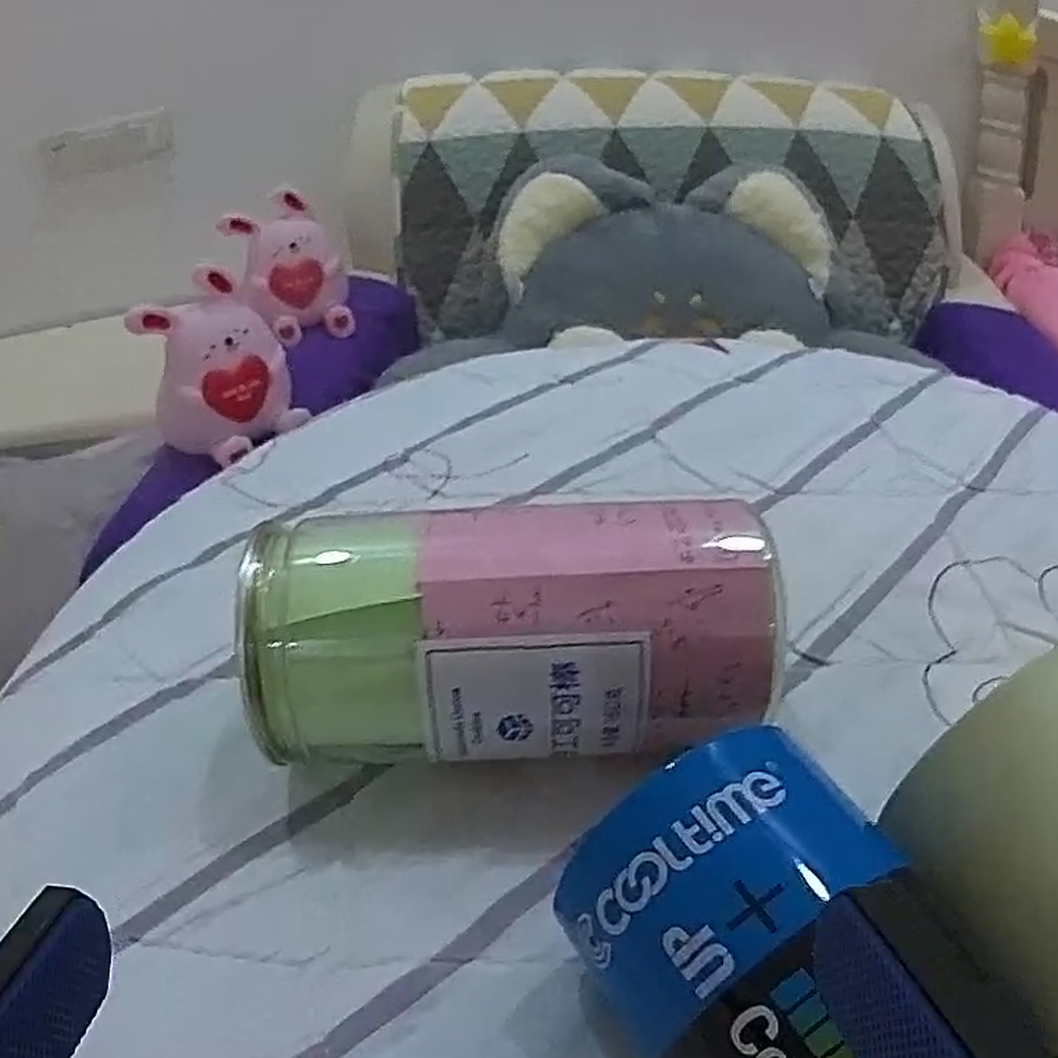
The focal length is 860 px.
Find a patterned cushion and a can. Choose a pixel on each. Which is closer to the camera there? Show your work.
Patterned cushion: at (671, 131), depth ≈ 83.8 cm
Can: at (510, 632), depth ≈ 19.7 cm
Depths: 19.7 < 83.8
Answer: can
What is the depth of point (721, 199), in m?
0.782
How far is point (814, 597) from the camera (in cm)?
27.3
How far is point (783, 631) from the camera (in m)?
0.196
